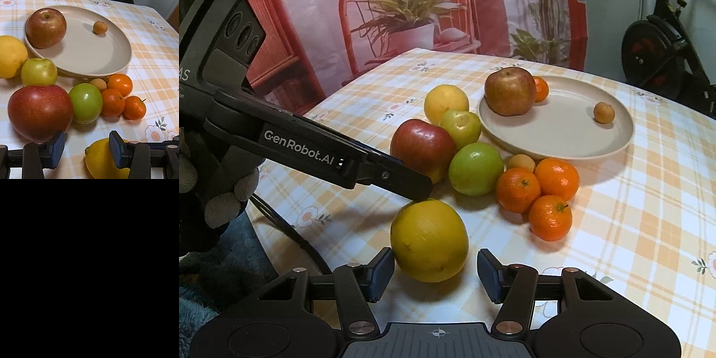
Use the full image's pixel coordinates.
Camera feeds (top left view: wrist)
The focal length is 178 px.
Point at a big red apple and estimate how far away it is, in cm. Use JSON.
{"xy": [39, 112], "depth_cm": 16.0}
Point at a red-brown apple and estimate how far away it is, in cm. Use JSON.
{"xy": [45, 27], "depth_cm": 23.7}
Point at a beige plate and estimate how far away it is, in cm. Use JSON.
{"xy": [108, 55], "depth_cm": 32.1}
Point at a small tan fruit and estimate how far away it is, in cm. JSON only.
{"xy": [100, 27], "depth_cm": 33.6}
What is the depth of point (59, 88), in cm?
18.2
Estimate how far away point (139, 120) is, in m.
0.261
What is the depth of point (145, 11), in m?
0.548
